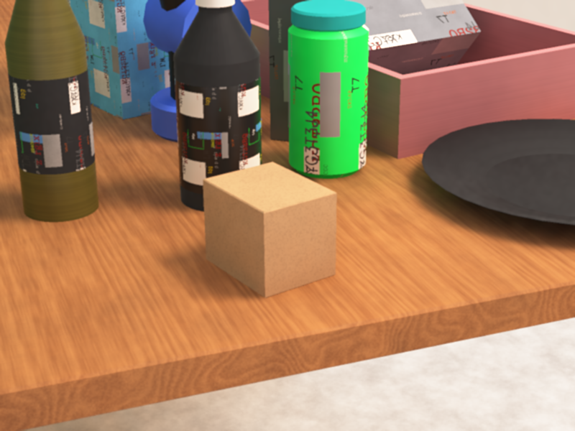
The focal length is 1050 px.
| est. distance the jar located at <328, 87> to the box located at <270, 228> | 22.2 cm |
| camera proximity the bottle located at <215, 99> vs the spot at <294, 217> | the spot at <294, 217> |
| Euclidean distance the spot at <170, 350> to the bottle located at <215, 99> | 23.7 cm |
| camera range to the jar located at <328, 87> | 87.4 cm |
| depth of the box located at <270, 228> | 68.9 cm |
| true distance the spot at <294, 217> to the spot at <39, 275> | 18.8 cm |
| the spot at <522, 139> z-depth | 97.0 cm |
| deeper of the spot at <152, 67> and the spot at <170, 350> | the spot at <152, 67> |
